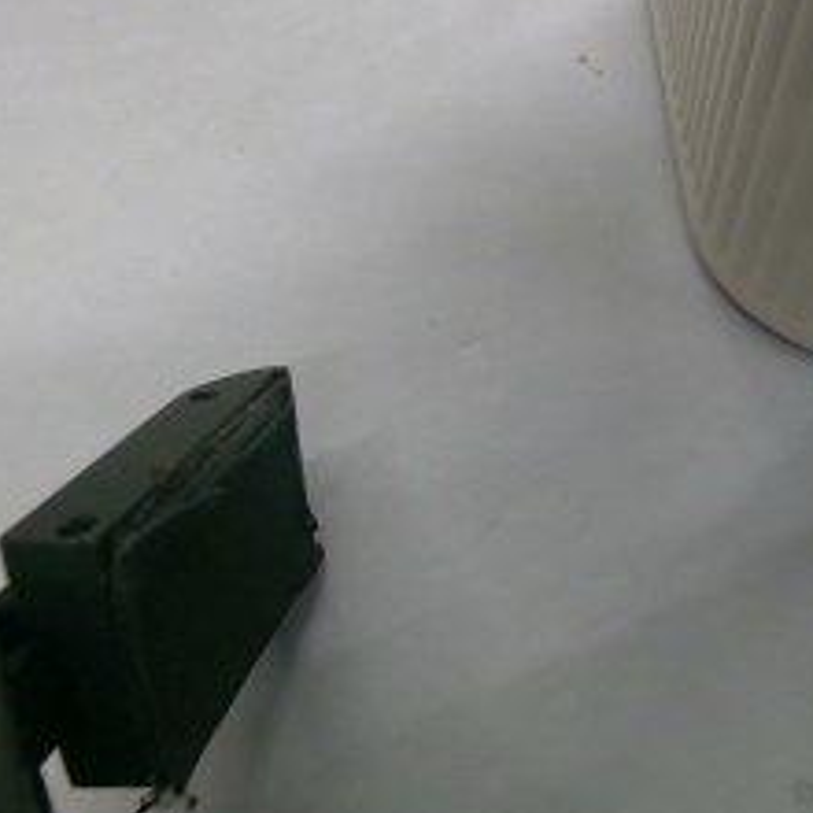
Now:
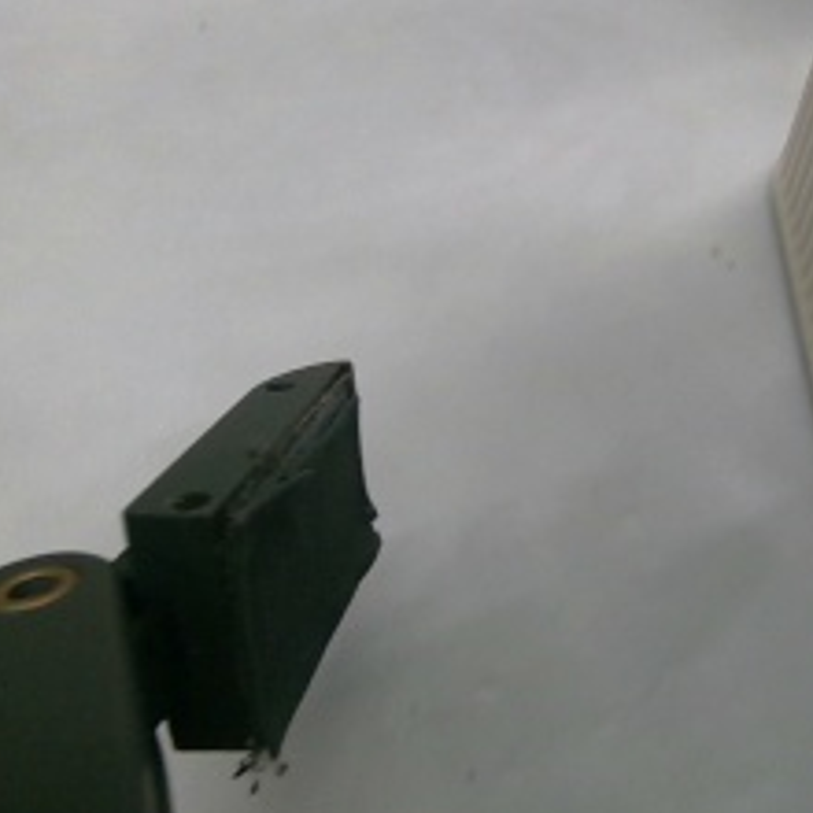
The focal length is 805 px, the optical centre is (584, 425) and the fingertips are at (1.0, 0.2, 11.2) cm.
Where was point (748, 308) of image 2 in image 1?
[616, 116]
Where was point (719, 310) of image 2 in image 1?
[583, 120]
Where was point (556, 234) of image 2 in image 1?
[402, 51]
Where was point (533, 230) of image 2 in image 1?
[377, 49]
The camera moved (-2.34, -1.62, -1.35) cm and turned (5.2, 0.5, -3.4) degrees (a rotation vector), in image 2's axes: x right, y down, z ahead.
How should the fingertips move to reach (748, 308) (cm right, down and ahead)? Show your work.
Match in image 1: (616, 116)
Lens distortion: small
With the camera's turn undone = (616, 116) rotated by (-5.2, -0.5, 3.4) degrees = (624, 199)
Shift in x = 624 - 748 = -124 px
Pixels from centre = 624 - 584 = 40 px
Depth = (focal length · move right - pixels from centre · move ahead) / shift = (805 · (-2.34) - 40 · (-1.35)) / (-124) = (-1883.7 - (-54)) / (-124) = -1829.7 / (-124) = 14.8 cm
Right of the camera = (x - centre x) · depth / focal length = (748 - 584) · 14.8 / 805 = 3.0 cm
Down from the camera = (y - centre y) · depth / focal length = (308 - 425) · 14.8 / 805 = -2.2 cm
From the fingertips = (right, down, depth) - fingertips = (3.0, -2.2, 14.8) - (1.0, 0.2, 11.2) = (2.0, -2.4, 3.6) cm
Would closing now pinch that exact spot? no
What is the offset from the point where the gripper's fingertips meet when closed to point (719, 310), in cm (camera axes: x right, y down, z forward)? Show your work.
Match in image 1: (583, 120)
Lens distortion: small
With the camera's turn undone = (583, 120) rotated by (-5.2, -0.5, 3.4) degrees = (592, 201)
Shift in x = 592 - 719 = -127 px
Pixels from centre = 592 - 584 = 8 px
Depth = (focal length · move right - pixels from centre · move ahead) / shift = (805 · (-2.34) - 8 · (-1.35)) / (-127) = (-1883.7 - (-10.8)) / (-127) = -1872.9 / (-127) = 14.7 cm
Right of the camera = (x - centre x) · depth / focal length = (719 - 584) · 14.7 / 805 = 2.5 cm
Down from the camera = (y - centre y) · depth / focal length = (310 - 425) · 14.7 / 805 = -2.1 cm
From the fingertips = (right, down, depth) - fingertips = (2.5, -2.1, 14.7) - (1.0, 0.2, 11.2) = (1.5, -2.3, 3.5) cm
Would closing now pinch that exact spot? no
